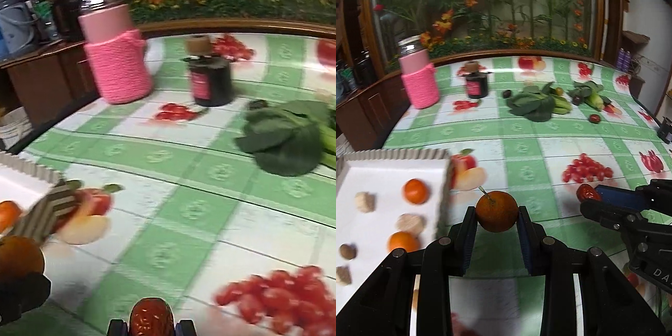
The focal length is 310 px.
In this image, the depth of the orange at (x=15, y=258) is roughly 13.4 cm.
Between the spot at pixel (x=89, y=33) and the spot at pixel (x=183, y=278), the one that comes first in depth is the spot at pixel (x=183, y=278).
When the spot at pixel (x=68, y=60) and the spot at pixel (x=131, y=201) are compared by camera distance, the farther is the spot at pixel (x=68, y=60).
From the viewpoint of this photo, the spot at pixel (x=268, y=166) is 27.0 cm away.
The estimated depth of the spot at pixel (x=67, y=250) from the camera is 23.0 cm.
Measured in 3D, the distance from the spot at pixel (x=68, y=60) to the orange at (x=15, y=258) is 138.7 cm.
